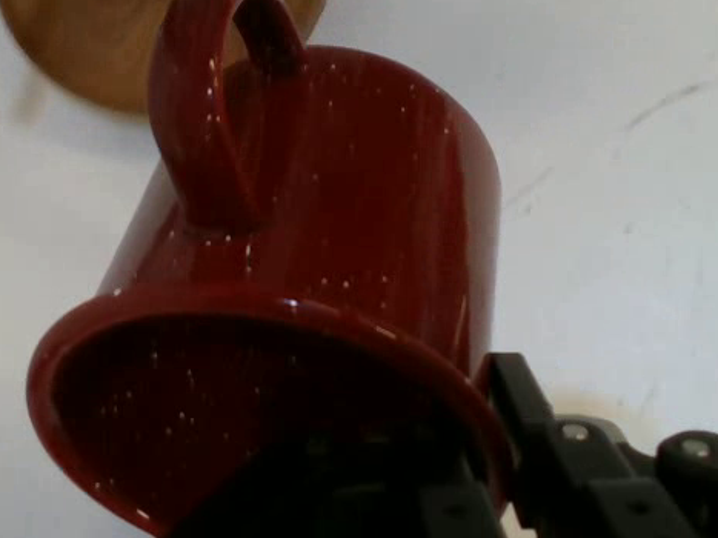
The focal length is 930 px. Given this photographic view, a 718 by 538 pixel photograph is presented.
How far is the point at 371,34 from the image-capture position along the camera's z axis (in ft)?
1.250

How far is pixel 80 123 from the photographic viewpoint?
1.288ft

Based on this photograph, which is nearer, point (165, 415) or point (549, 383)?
point (165, 415)

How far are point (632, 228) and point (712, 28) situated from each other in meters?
0.083

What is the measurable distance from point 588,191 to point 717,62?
69 mm

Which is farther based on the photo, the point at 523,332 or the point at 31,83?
the point at 31,83

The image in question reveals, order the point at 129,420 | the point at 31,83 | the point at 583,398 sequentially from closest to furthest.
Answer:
1. the point at 129,420
2. the point at 583,398
3. the point at 31,83

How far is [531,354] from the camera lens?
35.8cm

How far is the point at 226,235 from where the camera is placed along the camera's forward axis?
0.450 ft

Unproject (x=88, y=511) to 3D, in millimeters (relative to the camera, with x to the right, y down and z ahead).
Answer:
(-109, 98, 374)

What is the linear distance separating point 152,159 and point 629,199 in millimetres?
192

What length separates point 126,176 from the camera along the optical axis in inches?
15.25

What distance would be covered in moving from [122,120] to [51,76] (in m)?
0.036

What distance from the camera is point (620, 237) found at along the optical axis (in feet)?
1.178

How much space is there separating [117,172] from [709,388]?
0.247 meters

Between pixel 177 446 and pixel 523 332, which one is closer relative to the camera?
pixel 177 446

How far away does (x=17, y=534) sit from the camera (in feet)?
1.234

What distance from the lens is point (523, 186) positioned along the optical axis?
0.366 metres

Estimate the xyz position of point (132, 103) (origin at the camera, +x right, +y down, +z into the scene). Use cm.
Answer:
(-9.5, -6.9, 38.4)

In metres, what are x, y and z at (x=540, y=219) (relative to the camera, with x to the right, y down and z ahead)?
(0.070, -0.019, 0.364)

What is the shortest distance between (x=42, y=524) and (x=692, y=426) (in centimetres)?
25.4

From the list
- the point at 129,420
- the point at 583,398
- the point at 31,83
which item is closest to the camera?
the point at 129,420

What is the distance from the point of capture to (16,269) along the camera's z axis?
38.9 centimetres
